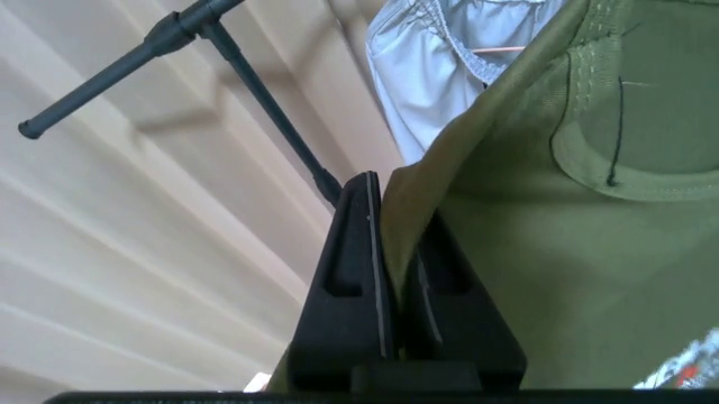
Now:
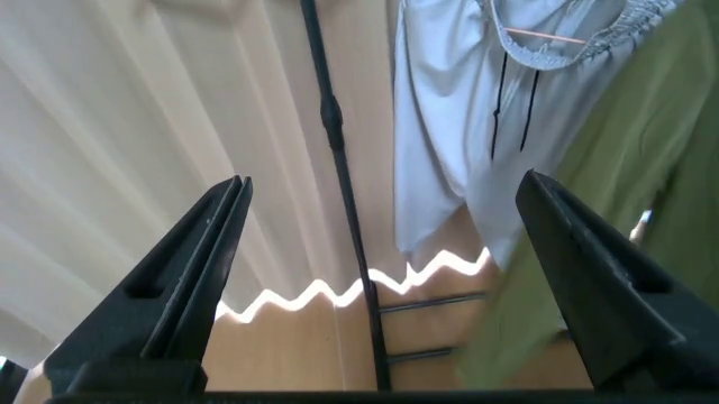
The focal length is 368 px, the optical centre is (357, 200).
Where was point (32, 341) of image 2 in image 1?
out of view
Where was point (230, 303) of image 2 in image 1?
hidden
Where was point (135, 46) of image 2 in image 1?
[142, 171]
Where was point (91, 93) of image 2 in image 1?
[121, 218]
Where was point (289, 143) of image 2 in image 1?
[306, 207]
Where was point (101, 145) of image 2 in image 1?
[144, 256]
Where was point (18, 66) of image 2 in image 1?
[60, 215]
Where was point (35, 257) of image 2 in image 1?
[125, 357]
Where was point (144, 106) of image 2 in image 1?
[167, 215]
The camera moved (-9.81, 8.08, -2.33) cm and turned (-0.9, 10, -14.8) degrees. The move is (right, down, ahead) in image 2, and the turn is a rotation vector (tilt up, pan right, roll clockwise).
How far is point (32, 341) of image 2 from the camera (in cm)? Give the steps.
Match in image 1: out of view, so can't triangulate
Depth by eye: about 117.9 cm
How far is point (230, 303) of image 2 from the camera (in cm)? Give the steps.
Match in image 1: hidden, so can't triangulate
Depth by eye: about 122.7 cm
